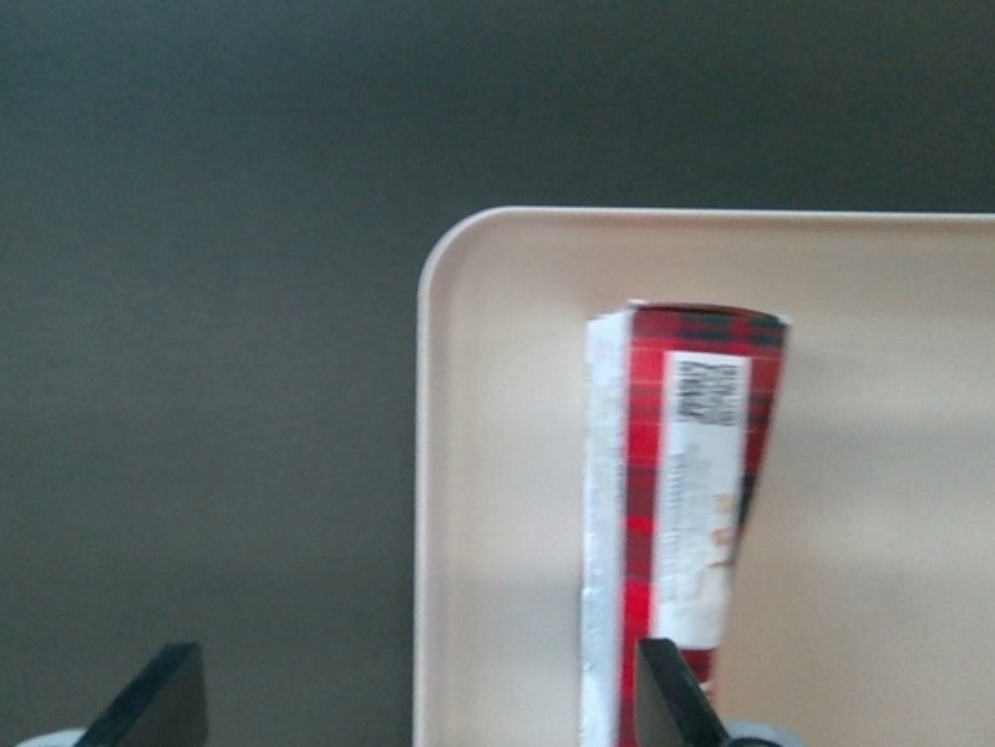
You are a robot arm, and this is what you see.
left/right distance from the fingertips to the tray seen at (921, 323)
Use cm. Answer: right 18.2
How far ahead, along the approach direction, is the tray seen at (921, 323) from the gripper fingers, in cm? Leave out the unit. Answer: 12.2
